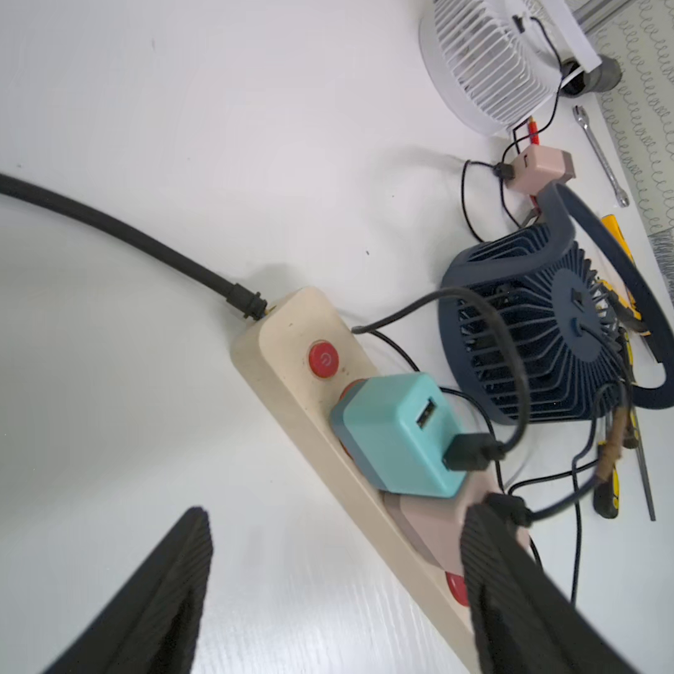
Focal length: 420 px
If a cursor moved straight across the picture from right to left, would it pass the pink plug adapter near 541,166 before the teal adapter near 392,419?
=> yes
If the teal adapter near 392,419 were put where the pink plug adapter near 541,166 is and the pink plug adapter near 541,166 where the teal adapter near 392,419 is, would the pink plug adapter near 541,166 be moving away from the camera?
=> no
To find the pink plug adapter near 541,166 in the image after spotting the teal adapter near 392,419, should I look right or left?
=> right
